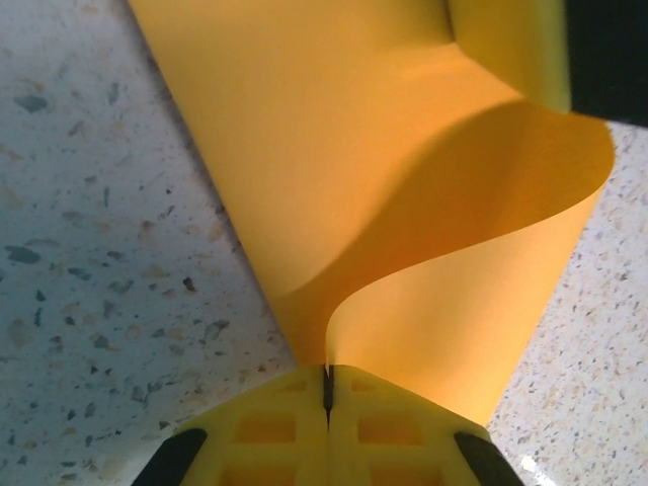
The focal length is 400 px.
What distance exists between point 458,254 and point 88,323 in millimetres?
89

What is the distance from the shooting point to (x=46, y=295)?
0.073 meters

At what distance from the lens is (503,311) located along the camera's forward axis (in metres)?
0.115

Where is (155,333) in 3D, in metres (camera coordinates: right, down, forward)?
(-0.035, 0.019, 0.082)

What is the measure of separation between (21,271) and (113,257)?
1.5cm

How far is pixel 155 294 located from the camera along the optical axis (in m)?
0.081

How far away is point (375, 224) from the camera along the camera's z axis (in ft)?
0.319

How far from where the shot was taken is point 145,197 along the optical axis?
0.250 feet

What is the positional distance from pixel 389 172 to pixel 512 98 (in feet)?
0.137

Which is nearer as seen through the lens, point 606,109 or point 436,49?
point 606,109

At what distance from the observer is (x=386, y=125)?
9.3 cm

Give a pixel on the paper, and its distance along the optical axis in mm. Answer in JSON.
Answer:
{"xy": [405, 203], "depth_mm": 100}

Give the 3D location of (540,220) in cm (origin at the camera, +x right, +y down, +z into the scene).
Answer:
(6.2, -0.6, 11.3)

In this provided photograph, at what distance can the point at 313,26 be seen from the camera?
3.14 inches

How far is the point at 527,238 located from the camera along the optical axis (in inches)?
4.43

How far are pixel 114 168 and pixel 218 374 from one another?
49 millimetres

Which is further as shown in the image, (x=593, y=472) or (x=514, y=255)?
(x=593, y=472)

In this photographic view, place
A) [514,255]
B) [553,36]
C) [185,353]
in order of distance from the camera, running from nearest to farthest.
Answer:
[553,36] < [185,353] < [514,255]
